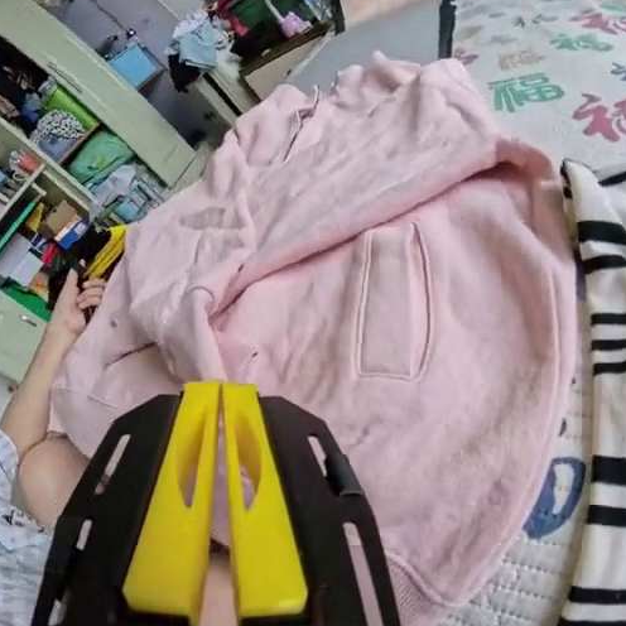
What's the distance from my viewpoint to the surface at (448,107), in cm? Round it. Reply in plain English. About 36 cm from the camera.
distance camera the surface at (372,424)
I need it in cm. Round it. Reply in plain English. Its depth is about 19 cm.
What's the range from the camera to the surface at (168,158), in cm? Round it. Reply in plain English. 235 cm.
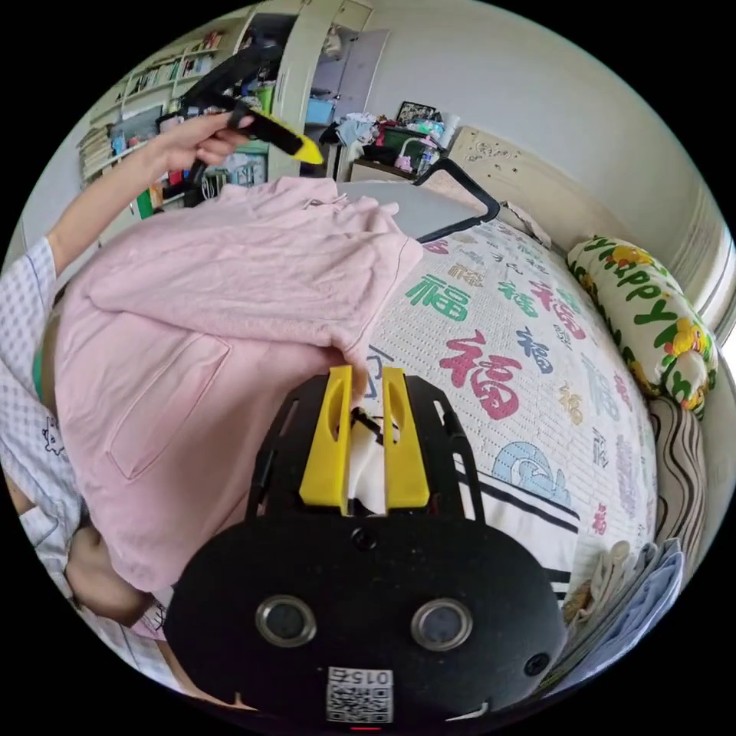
What's the distance from my viewpoint to the surface at (357,510), in cm? Round it. Reply in plain English. About 13 cm from the camera.
distance camera the surface at (463,381)
I need it in cm. Round it. Reply in plain English. Its depth is about 23 cm.
What's the range from the camera to the surface at (432,279), in cm? Round it. Reply in plain English. 34 cm.
